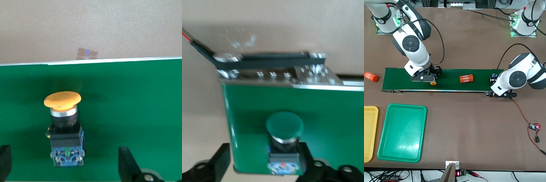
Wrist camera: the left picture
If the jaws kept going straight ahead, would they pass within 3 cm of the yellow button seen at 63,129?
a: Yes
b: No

a

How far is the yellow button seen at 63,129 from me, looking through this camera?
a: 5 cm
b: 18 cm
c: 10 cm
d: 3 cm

b

